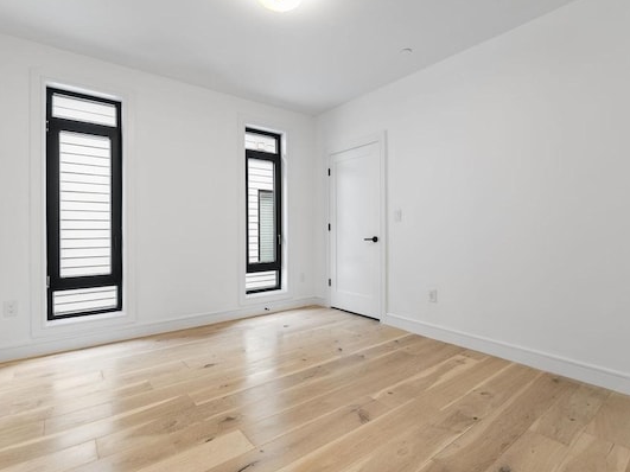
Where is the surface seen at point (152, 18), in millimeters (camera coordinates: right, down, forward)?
(-1215, -1631, 2523)

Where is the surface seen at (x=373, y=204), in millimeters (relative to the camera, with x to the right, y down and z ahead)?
(679, -366, 3887)

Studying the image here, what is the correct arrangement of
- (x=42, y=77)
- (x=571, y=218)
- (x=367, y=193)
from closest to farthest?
1. (x=571, y=218)
2. (x=42, y=77)
3. (x=367, y=193)

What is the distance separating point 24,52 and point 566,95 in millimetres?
4247

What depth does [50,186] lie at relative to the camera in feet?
9.80

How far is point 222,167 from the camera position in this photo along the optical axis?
12.7 ft

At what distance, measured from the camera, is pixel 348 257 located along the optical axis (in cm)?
425

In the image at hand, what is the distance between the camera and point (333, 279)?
14.7 feet

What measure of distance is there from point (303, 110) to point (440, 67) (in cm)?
190

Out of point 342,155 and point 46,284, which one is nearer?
point 46,284

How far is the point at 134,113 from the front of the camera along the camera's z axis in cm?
330

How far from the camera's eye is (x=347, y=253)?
427 centimetres

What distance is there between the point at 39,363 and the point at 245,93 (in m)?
3.21

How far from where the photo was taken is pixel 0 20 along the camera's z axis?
2.56 m

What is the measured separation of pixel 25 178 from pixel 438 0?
3481 mm

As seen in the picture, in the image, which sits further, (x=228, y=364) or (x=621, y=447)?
(x=228, y=364)

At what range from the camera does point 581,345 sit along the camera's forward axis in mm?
2301

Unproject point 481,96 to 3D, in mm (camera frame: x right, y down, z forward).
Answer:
(1435, -1203, 2855)

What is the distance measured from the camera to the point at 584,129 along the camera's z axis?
2.27 metres

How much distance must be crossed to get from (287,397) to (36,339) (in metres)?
2.31

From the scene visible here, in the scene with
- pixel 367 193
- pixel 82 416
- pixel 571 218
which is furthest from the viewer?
pixel 367 193

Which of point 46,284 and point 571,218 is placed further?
point 46,284

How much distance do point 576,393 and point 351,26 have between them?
3.02 meters
